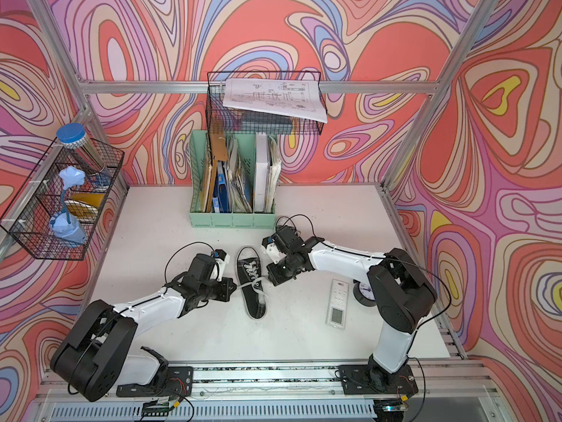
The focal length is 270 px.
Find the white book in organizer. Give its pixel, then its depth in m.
(258, 207), 1.101 m
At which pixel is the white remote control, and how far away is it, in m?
(336, 309), 0.858 m
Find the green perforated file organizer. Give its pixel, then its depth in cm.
(198, 219), 104.0 cm
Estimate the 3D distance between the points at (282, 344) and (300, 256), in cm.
30.8
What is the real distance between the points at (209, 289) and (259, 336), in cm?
23.4
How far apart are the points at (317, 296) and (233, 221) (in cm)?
39.8
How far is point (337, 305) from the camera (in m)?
0.872
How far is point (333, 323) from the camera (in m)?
0.835
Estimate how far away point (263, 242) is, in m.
0.884
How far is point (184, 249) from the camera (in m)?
0.807
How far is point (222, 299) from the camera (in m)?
0.787
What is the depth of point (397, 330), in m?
0.512
